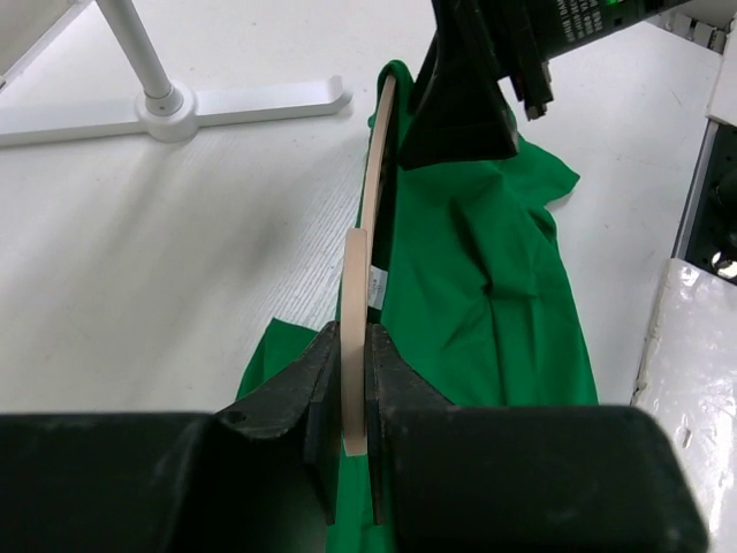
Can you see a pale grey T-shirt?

Nope.

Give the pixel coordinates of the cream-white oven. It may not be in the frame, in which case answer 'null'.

null

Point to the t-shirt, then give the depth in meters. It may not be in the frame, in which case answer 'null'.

(484, 289), 0.422 m

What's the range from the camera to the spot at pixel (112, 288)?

About 0.408 m from the camera.

